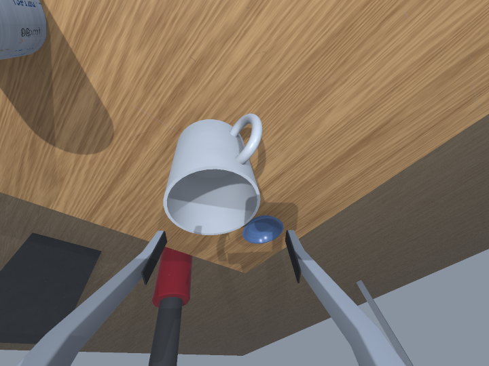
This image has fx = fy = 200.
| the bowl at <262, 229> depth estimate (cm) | 38.2 |
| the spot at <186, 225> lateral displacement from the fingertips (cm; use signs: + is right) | -4.7 |
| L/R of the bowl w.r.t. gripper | right |
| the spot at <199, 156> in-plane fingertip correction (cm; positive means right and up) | (-2.6, +3.8) |
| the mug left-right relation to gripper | left |
